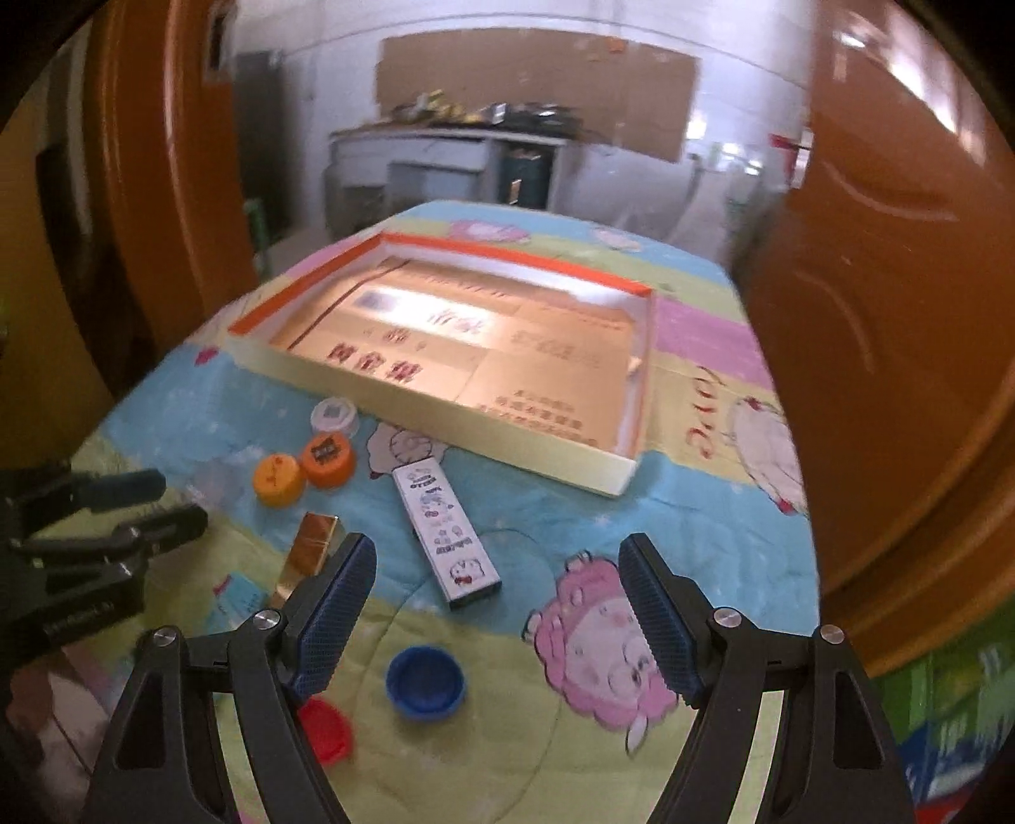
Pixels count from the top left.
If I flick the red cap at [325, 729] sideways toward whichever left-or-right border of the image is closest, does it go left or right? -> Left
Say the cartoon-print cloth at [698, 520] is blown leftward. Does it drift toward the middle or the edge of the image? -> The middle
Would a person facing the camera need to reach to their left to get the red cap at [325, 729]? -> No
